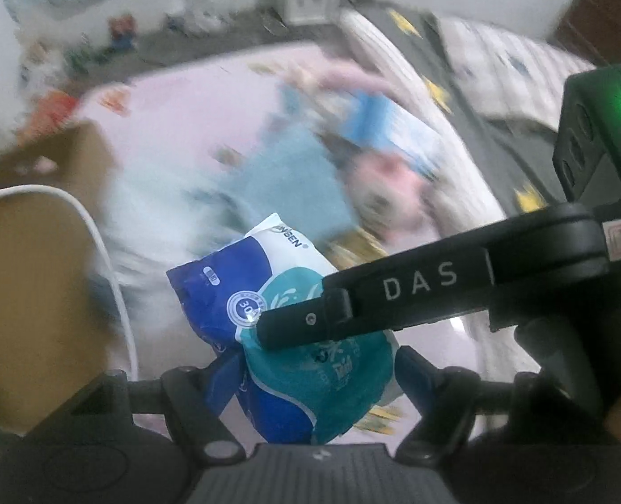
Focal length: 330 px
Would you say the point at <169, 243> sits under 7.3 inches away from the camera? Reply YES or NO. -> NO
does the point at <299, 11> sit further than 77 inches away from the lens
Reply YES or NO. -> NO
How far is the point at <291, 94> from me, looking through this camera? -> ~20.0 inches
